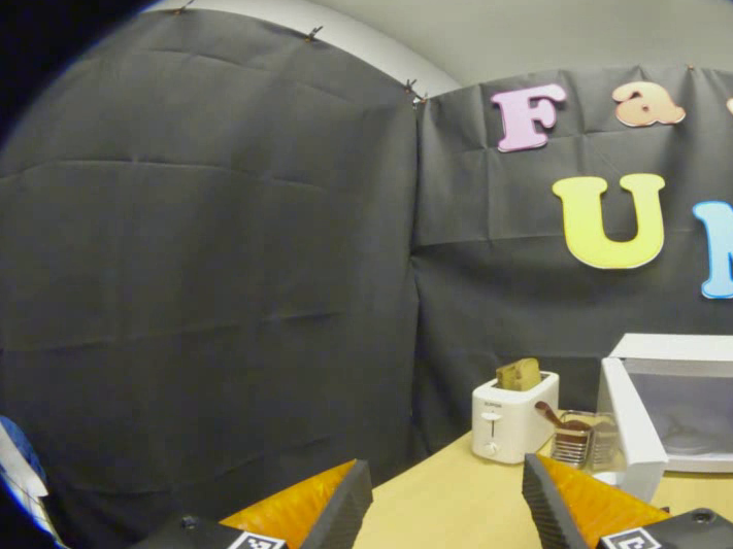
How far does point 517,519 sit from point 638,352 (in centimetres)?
39.0

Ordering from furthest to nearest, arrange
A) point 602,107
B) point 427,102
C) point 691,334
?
point 427,102
point 602,107
point 691,334

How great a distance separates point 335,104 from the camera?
98.4 centimetres

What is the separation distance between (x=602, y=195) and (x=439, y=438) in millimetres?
1125

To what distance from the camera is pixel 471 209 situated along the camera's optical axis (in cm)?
107.1

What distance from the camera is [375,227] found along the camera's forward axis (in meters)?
1.035

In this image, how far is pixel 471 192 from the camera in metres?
1.084

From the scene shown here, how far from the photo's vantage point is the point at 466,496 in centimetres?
42.2

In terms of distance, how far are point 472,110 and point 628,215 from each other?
80.4cm

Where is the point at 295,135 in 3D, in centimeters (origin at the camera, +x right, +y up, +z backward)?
(-22.7, 45.6, -86.7)

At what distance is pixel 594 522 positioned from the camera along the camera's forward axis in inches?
2.06

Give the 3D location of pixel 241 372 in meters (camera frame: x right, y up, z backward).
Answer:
(-0.295, -0.236, -0.685)

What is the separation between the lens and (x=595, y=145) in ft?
2.696

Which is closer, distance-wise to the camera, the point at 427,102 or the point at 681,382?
the point at 681,382

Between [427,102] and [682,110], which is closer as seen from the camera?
[682,110]

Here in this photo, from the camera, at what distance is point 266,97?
806mm

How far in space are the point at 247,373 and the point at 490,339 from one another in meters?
0.726

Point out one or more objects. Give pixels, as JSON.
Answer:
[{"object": "distant microwave", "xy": [713, 403]}]
